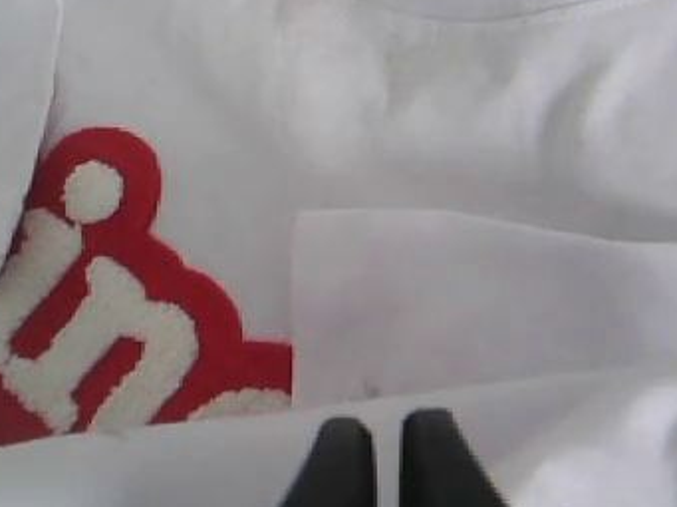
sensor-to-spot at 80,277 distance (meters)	0.270
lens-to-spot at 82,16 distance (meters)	0.296
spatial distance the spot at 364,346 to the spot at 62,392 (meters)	0.083
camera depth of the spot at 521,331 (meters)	0.225
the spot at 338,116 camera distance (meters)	0.261
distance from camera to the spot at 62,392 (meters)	0.260
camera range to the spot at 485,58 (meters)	0.248
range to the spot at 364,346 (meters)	0.234
